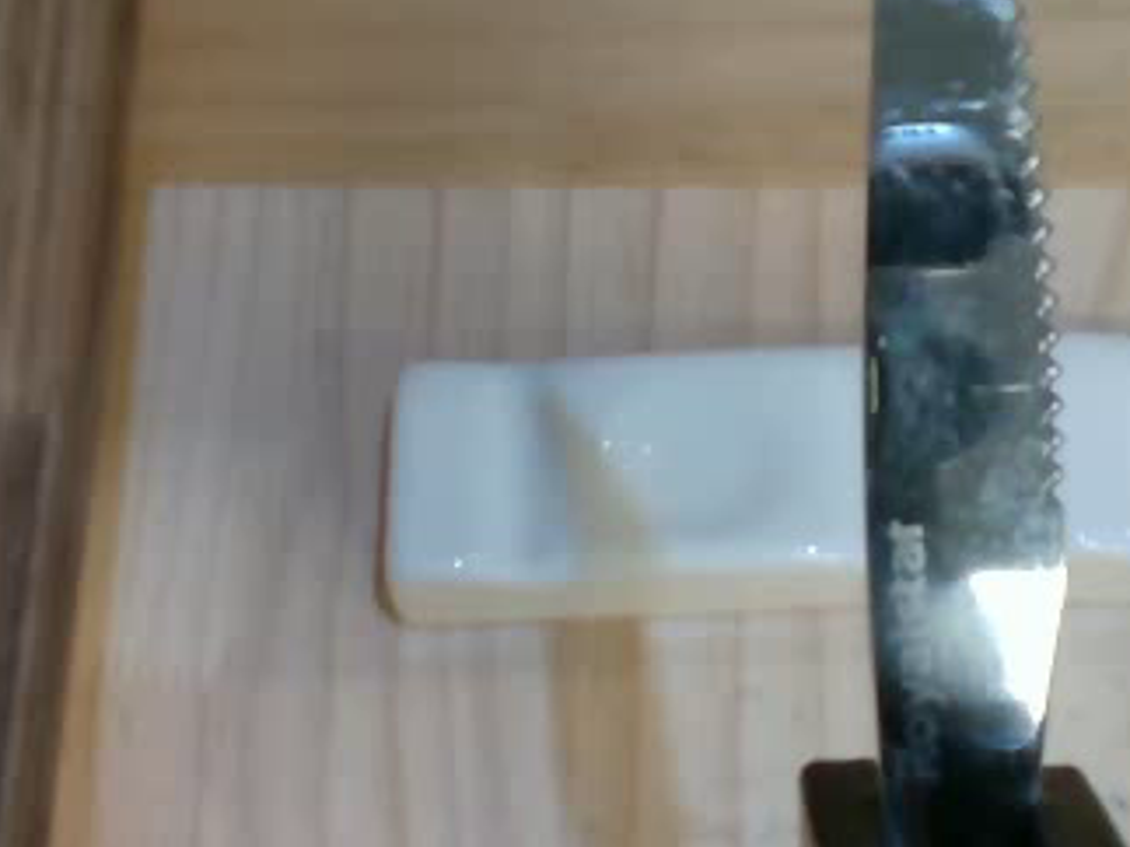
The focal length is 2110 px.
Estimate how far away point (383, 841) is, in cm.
35.7
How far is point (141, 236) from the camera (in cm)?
39.0
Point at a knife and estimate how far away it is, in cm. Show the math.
Position in the image: (960, 376)
Opposite edges: (865, 358), (1051, 358)
Apparent span = 1051 - 865 = 186 px
Physical span: about 1.5 cm
Distance = focal length * physical span / apparent span = 2110 * 1.5 / 186 = 17.0 cm
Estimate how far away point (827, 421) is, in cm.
35.7
